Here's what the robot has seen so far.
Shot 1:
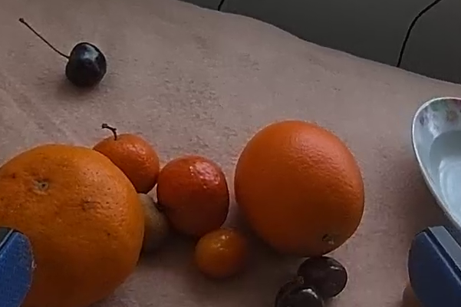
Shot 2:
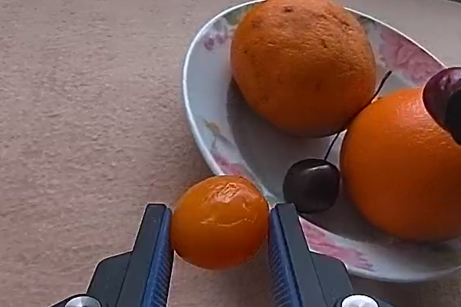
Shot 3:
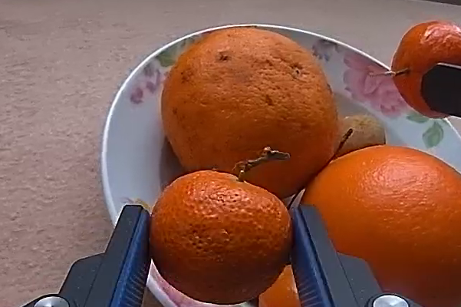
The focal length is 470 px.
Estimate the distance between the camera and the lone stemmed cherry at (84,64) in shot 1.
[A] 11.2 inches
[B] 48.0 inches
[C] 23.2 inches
A
